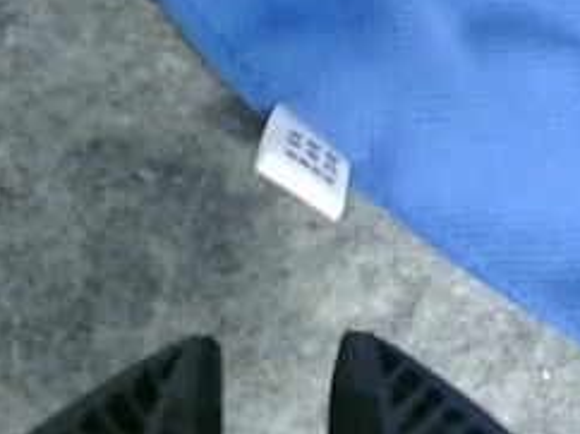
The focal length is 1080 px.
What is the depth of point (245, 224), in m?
0.170
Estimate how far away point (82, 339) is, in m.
0.163
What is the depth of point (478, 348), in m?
0.170
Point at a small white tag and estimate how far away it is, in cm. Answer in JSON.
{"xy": [307, 159], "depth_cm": 16.8}
